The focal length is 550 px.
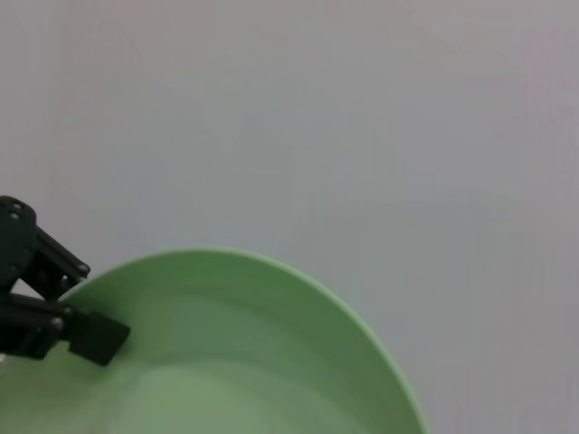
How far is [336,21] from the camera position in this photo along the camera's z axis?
1.534 ft

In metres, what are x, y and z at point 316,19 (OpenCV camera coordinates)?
(0.018, -0.171, 0.474)

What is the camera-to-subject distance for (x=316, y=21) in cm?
47.3

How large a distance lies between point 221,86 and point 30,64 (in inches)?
8.25

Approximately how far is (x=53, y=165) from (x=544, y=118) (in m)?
0.437

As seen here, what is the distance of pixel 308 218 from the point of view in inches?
17.95

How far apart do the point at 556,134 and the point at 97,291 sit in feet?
1.104

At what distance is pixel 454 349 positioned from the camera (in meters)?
0.411

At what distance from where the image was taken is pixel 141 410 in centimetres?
28.5

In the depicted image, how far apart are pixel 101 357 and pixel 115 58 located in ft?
1.149

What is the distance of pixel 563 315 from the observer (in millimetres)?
394

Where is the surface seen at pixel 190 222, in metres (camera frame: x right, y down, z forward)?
(-0.093, 0.004, 0.485)

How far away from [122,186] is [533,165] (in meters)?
0.351

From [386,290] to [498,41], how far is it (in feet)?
0.696

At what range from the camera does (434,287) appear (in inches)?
16.59

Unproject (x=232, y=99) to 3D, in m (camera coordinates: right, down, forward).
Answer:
(-0.056, -0.106, 0.488)

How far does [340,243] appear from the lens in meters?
0.446

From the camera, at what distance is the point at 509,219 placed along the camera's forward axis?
41.2 centimetres
